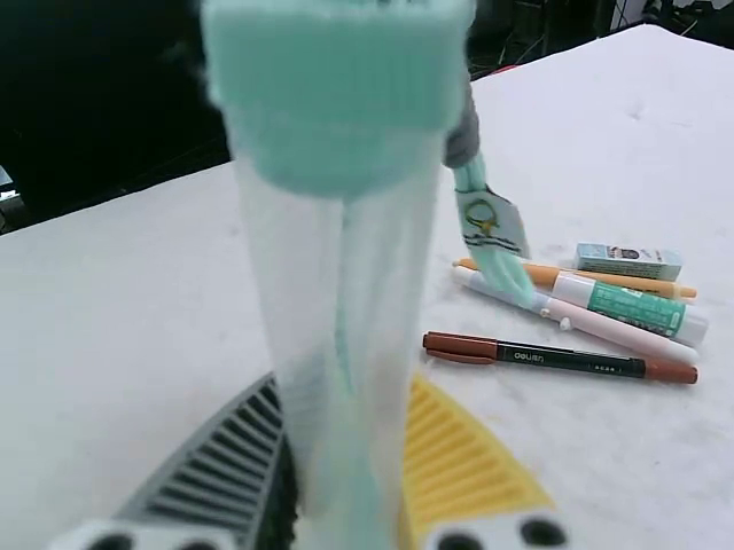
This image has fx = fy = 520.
Give me the range from the camera to the spot at pixel (70, 162). Round it.
22 inches or so.
What's the extra depth of the spot at pixel (132, 109) beyond the spot at pixel (55, 280)? Round it.
Around 8 inches, I think.
Please report the distance between the lens and the spot at pixel (150, 139). Round it.
23 inches, roughly.
How far is the spot at pixel (634, 123) from where the picture was taken? Round it.
Depth: 17 inches.
How much distance separates the camera from the spot at pixel (696, 229)? Round it.
About 13 inches from the camera.
Need depth of the spot at pixel (669, 88) from the camera. Round it.
19 inches from the camera.
